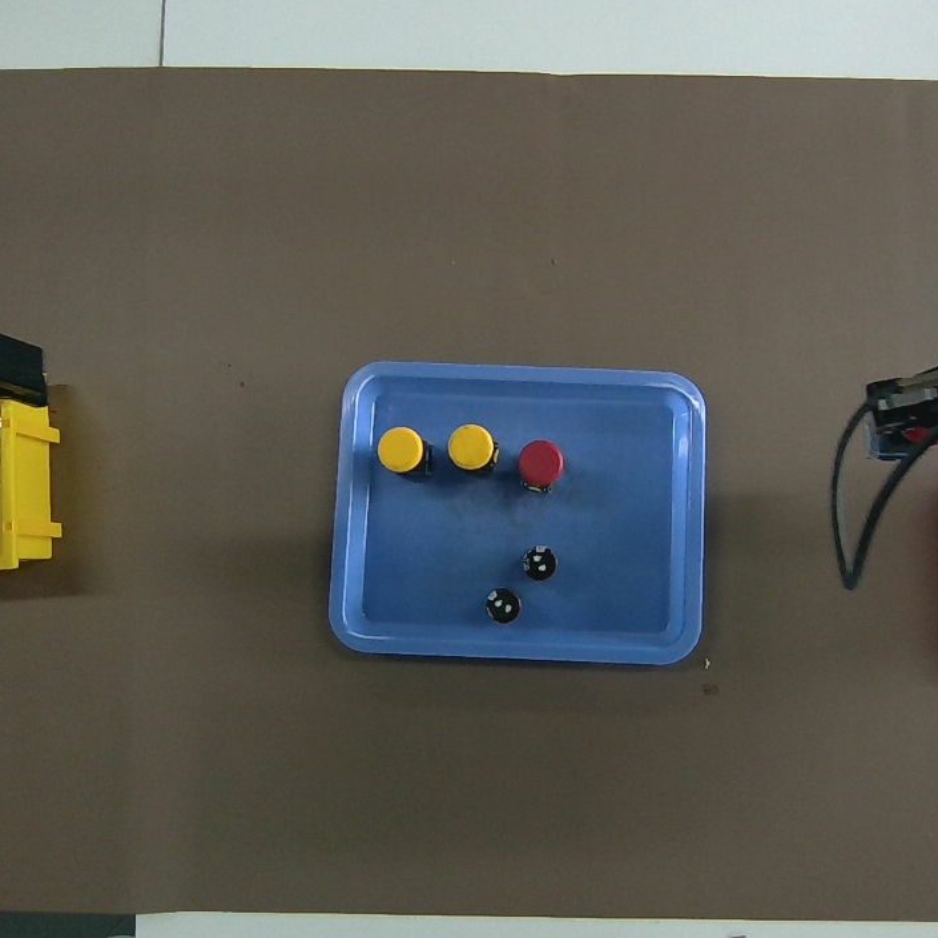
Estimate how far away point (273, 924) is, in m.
0.813
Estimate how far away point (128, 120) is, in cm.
88.9
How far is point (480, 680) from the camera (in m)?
0.838
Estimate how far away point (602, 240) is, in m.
0.882
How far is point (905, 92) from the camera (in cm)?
89.2
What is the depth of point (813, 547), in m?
0.848
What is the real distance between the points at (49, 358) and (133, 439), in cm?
12.2
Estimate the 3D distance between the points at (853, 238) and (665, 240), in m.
0.181
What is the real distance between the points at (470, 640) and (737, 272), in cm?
43.1
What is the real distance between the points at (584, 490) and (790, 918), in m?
0.424
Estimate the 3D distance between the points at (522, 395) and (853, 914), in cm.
55.4
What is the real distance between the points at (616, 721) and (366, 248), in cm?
50.7
